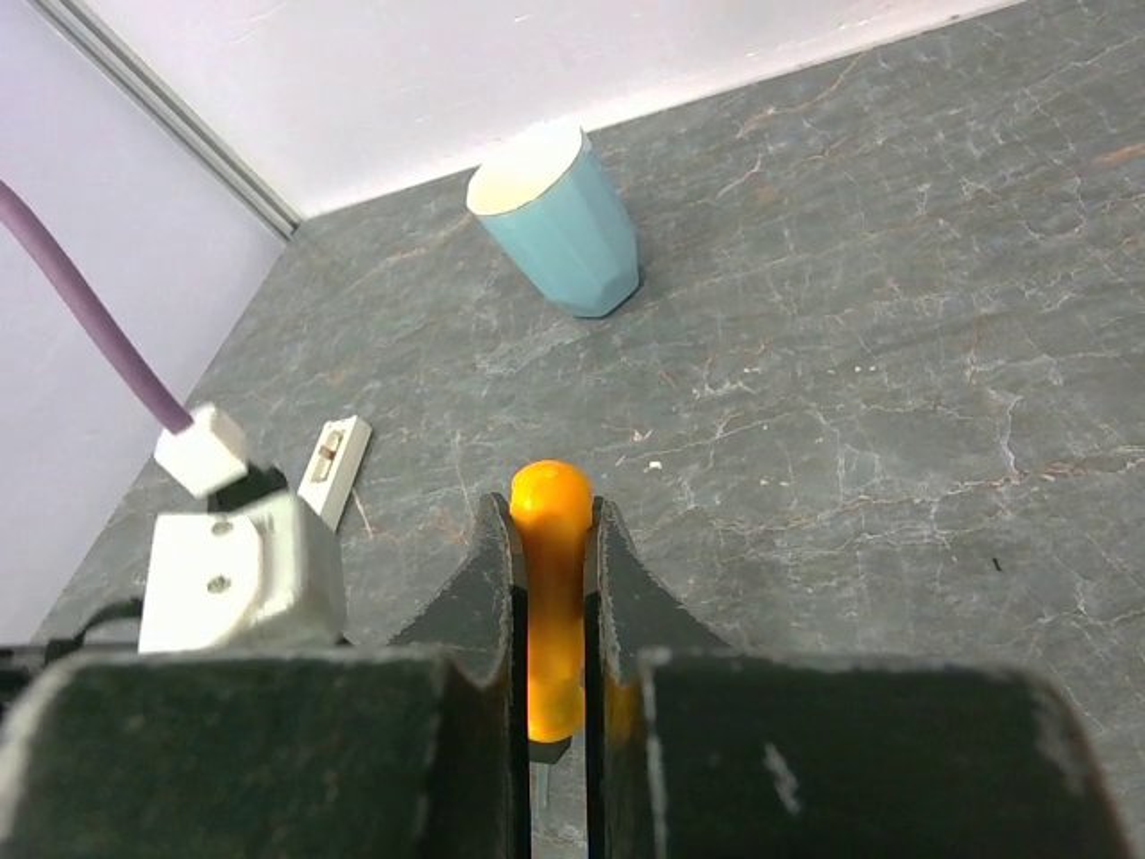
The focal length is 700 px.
Prompt: Does a 0.05 meters opening suffice to grasp the blue cup across its width?
1: Yes
2: No
Response: 2

Prompt: How much does the blue cup measure along its longest side?
1: 0.080 meters
2: 0.128 meters
Response: 2

Prompt: Taking depth into account, what's the distance between the white battery cover at (337, 469) and the blue cup at (557, 219)?
1: 0.246 meters
2: 0.114 meters
Response: 1

Prompt: The white battery cover — depth?
1: 0.354 meters
2: 0.512 meters
3: 0.739 meters
4: 1.067 meters
Response: 2

